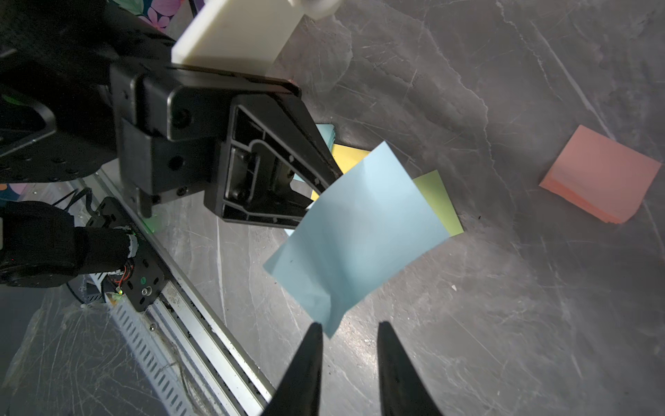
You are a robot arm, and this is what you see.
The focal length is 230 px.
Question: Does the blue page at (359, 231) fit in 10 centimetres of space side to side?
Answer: yes

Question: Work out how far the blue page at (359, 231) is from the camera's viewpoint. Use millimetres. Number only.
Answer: 117

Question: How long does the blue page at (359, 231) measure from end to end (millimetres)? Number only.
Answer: 78

